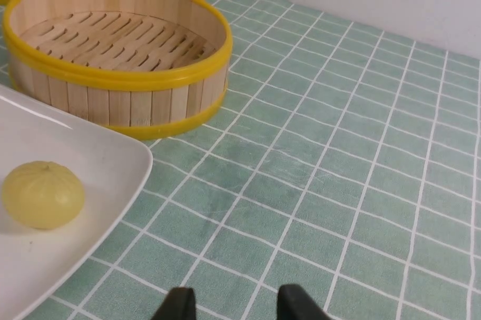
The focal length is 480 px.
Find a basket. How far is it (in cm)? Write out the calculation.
Position in the image: (118, 59)
Endpoints: (8, 69), (227, 69)
Size in the image = 227 - 8 = 219 px
Real size ≈ 20.5 cm
Distance = focal length × real size / size in the image = 480 × 20.5 / 219 = 44.9 cm
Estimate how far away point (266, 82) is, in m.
0.561
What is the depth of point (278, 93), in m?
0.546
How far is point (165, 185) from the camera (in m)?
0.406
